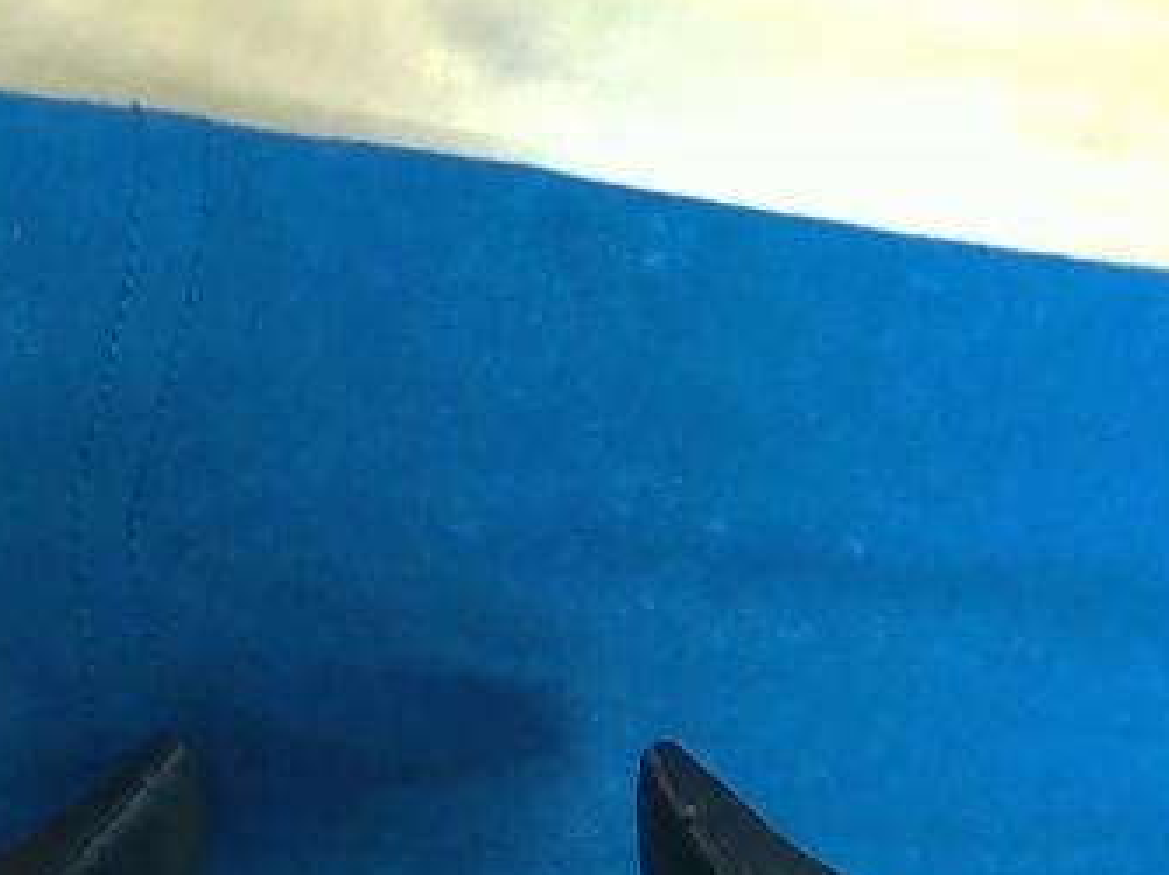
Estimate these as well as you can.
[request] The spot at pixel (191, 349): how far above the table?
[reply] 0.0 centimetres.
